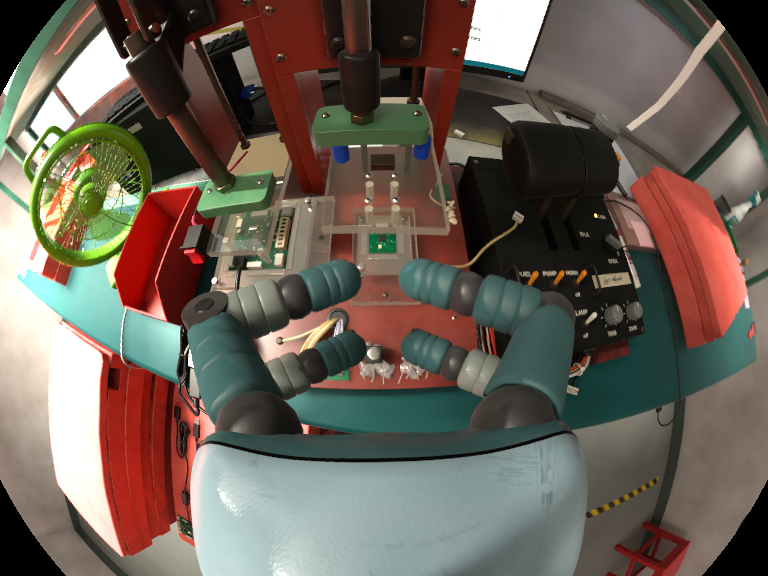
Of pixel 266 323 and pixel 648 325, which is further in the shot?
pixel 648 325

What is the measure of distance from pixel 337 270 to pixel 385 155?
0.321ft

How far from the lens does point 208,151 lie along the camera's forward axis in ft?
0.41

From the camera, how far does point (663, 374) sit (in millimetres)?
222

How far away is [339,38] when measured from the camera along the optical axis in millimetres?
91

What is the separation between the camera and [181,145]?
27.6 centimetres

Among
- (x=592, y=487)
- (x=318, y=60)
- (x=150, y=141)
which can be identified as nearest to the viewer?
(x=318, y=60)

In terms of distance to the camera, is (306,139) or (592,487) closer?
(306,139)

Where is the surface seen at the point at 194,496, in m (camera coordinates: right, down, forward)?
(-0.032, 0.035, 0.025)

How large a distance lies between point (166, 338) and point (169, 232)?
16.5 cm

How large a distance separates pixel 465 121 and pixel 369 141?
346 millimetres

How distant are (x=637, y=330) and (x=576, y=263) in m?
0.12

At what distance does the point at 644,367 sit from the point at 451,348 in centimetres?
38.9

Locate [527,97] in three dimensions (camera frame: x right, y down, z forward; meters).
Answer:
(0.338, -0.449, 0.426)

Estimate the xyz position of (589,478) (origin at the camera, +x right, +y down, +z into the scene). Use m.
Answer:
(1.022, 0.948, 0.738)

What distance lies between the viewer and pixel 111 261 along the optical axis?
0.27 m

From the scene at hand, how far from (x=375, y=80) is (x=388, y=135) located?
0.116 feet

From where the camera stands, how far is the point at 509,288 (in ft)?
0.25

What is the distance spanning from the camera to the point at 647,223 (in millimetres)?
296

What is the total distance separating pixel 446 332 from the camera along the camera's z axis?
204mm

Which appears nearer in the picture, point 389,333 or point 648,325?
point 389,333

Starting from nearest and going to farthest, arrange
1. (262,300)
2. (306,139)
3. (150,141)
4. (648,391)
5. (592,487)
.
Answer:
(262,300) → (306,139) → (648,391) → (150,141) → (592,487)

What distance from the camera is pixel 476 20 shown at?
24.0 centimetres
